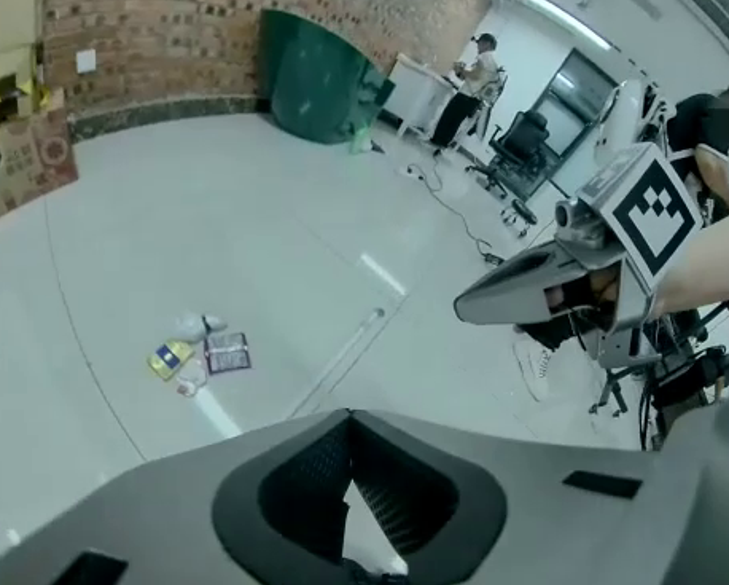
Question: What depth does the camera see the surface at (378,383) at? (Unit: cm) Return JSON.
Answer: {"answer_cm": 65.3}

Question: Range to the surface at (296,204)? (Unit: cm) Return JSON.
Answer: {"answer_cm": 95.3}

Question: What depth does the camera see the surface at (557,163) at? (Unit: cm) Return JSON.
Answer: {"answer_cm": 302.6}

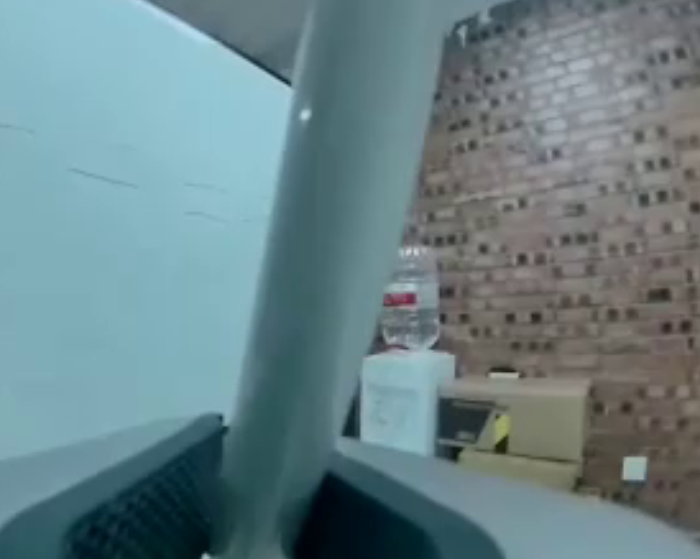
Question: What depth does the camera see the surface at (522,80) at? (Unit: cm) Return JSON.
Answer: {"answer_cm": 162.2}

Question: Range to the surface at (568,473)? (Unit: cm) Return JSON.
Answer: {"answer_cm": 118.0}

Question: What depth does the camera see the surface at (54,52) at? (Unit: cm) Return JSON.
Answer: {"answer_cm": 43.7}

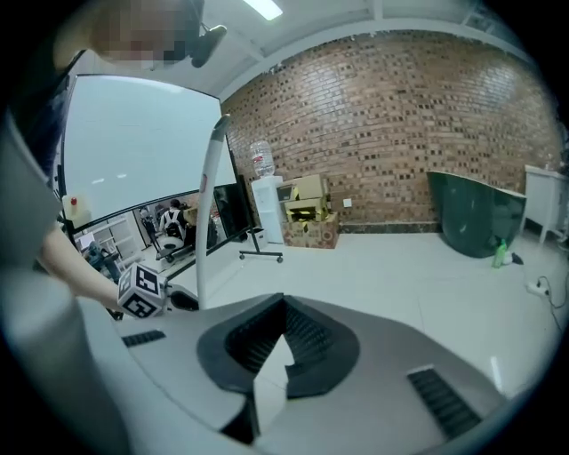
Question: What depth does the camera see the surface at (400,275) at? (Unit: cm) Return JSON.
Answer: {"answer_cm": 75.2}

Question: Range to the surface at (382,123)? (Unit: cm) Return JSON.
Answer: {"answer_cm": 99.1}

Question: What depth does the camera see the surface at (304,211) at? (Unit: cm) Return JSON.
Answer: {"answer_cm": 134.2}

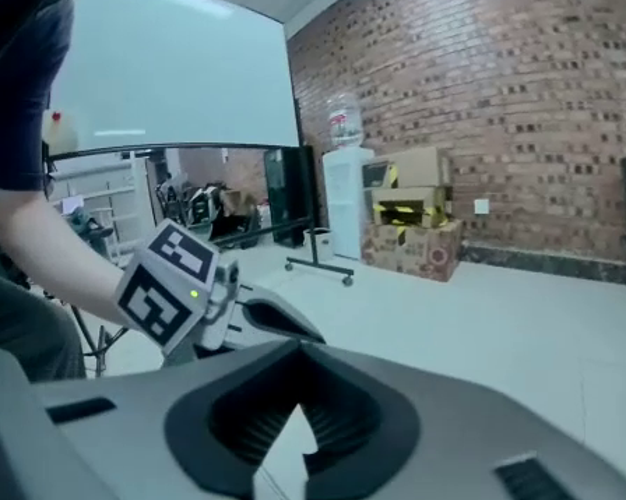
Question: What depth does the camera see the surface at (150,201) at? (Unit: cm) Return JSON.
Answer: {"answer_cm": 298.7}

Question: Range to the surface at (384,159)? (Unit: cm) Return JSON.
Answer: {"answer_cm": 124.3}

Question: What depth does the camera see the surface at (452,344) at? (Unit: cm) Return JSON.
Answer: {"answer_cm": 67.6}

